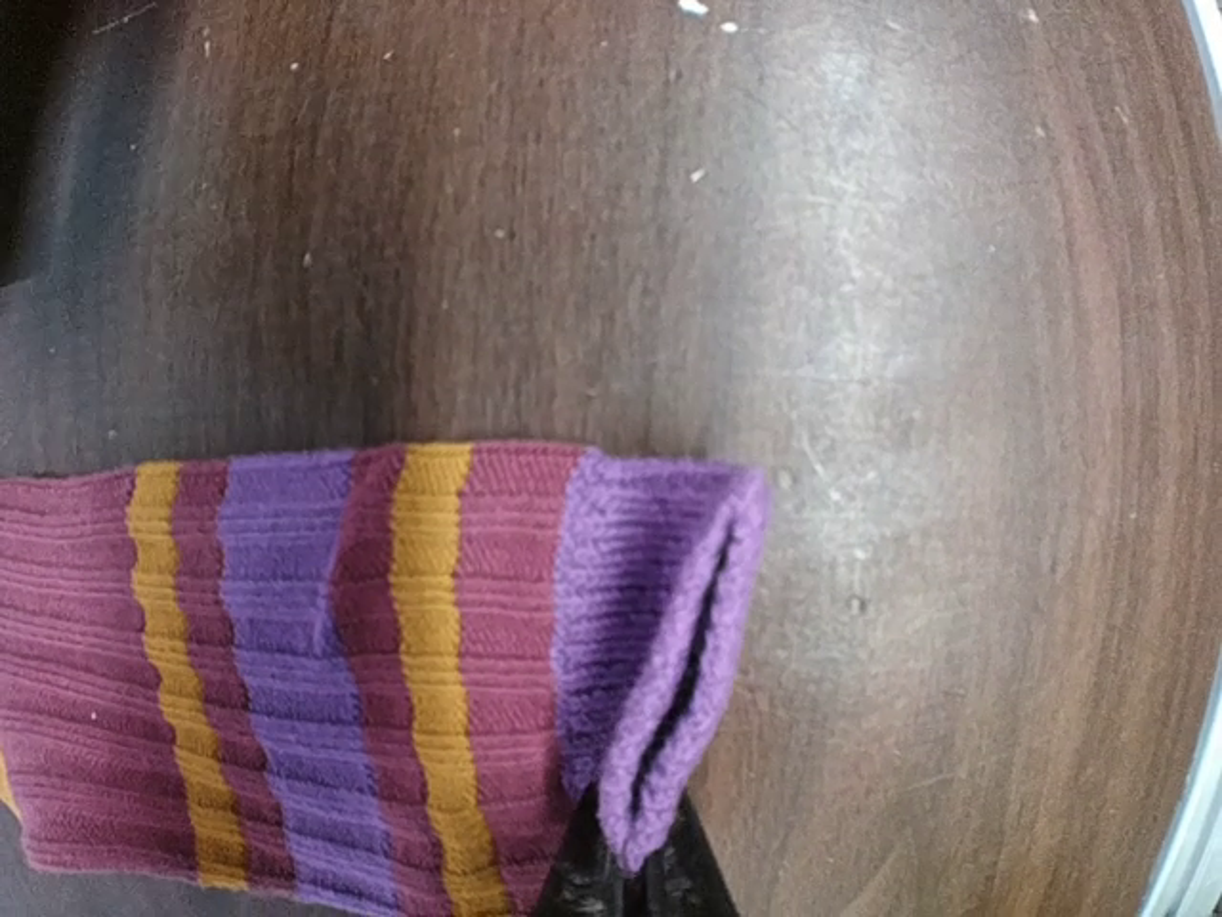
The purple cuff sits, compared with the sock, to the right in the photo.
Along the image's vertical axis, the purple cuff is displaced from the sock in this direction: up.
